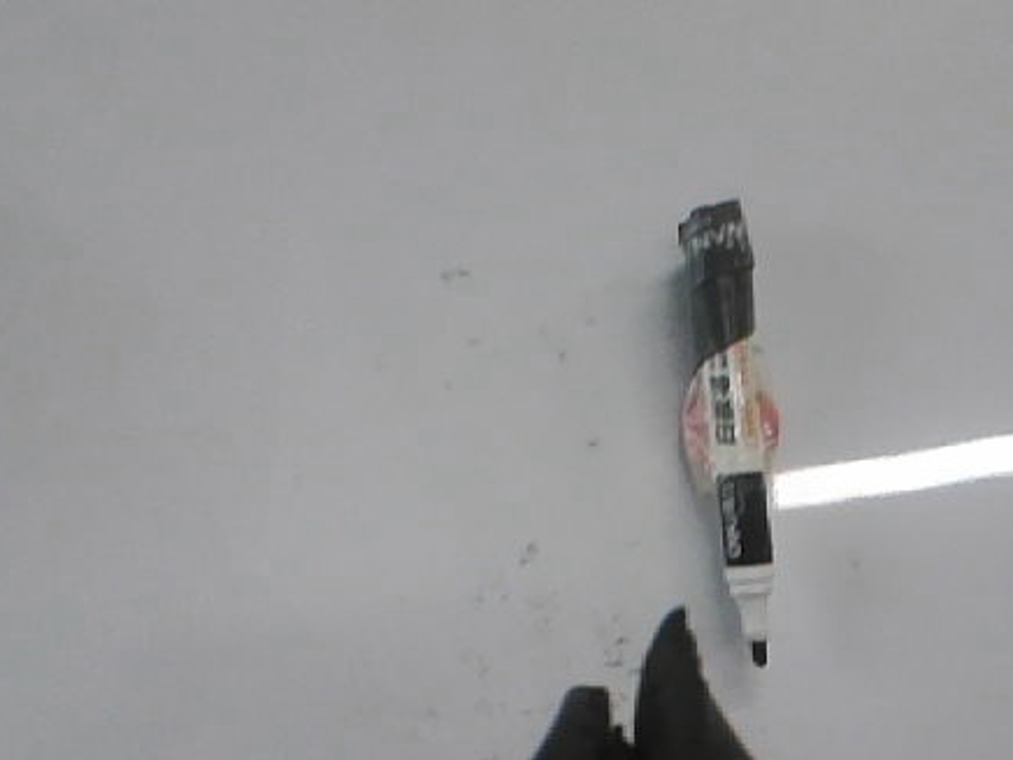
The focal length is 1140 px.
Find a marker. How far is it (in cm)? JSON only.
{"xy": [726, 412], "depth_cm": 33.7}
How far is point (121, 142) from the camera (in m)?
0.38
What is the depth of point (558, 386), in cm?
36.7
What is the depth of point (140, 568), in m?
0.37
